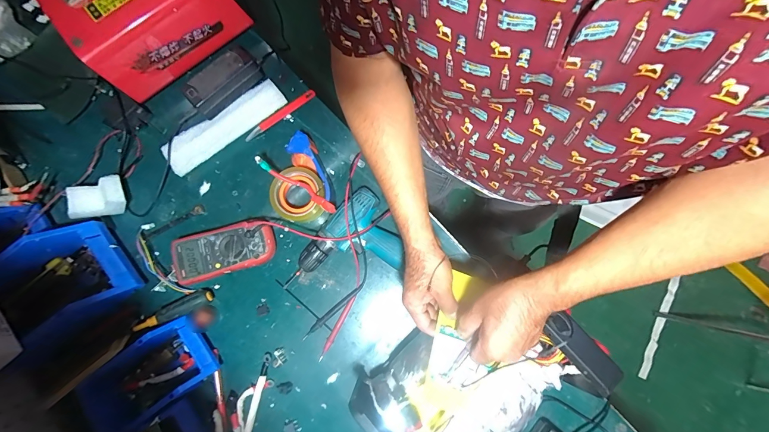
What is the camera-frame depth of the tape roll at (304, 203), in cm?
62.9
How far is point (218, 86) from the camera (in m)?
0.65
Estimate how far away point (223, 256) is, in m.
0.59
